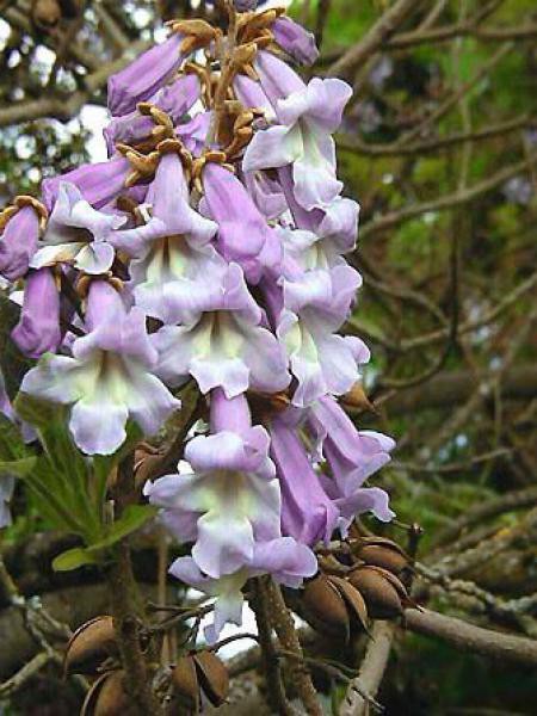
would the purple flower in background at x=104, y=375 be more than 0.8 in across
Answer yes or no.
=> yes
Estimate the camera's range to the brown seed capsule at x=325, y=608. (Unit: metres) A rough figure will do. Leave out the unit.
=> 0.85
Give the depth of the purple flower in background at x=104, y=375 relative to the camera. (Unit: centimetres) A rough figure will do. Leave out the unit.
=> 79
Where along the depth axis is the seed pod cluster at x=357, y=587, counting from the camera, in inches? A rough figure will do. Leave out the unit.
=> 35
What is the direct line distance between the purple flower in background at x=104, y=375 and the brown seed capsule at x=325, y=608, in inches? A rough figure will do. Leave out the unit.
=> 6
